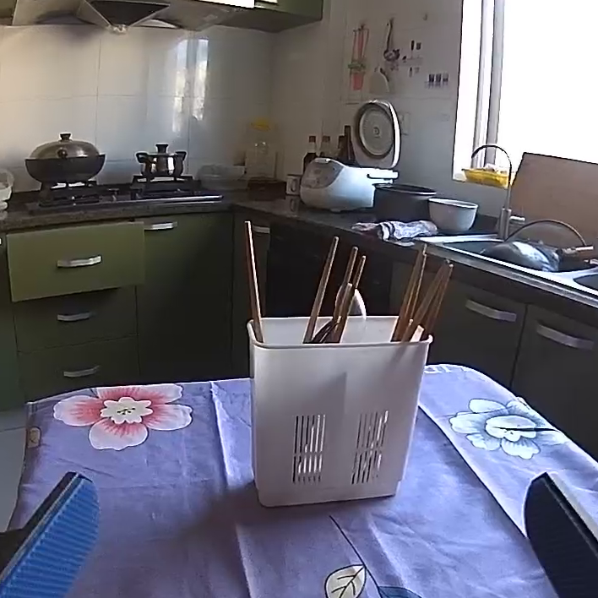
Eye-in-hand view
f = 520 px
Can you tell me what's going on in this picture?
A pale utensil holder with chopsticks stands on a cloth-covered table in a kitchen with green cabinets, a stove and a sink, with gripper fingers at the lower edges.
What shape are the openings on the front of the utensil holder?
Narrow vertical slots
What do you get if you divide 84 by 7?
84 divided by 7 is 12.
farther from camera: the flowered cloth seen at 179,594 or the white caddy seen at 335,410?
white caddy
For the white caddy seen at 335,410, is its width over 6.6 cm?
yes
